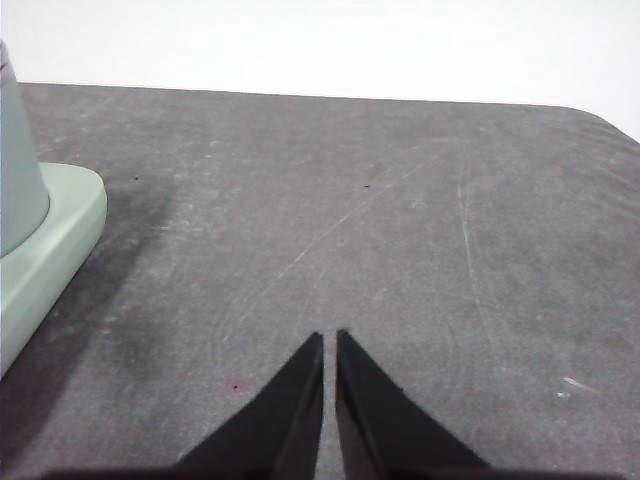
* **sensor-to-spot at column 362, row 181 distance:** 46 centimeters
* **the spot at column 129, row 90 camera range:** 65 centimeters
* **camera range to the spot at column 228, row 464:** 7 centimeters
* **camera range to the spot at column 381, row 145:** 54 centimeters
* **the spot at column 586, row 104 z distance from camera:** 70 centimeters
* **camera-to-spot at column 168, row 410 distance:** 23 centimeters
* **camera range to the spot at column 497, row 326:** 30 centimeters
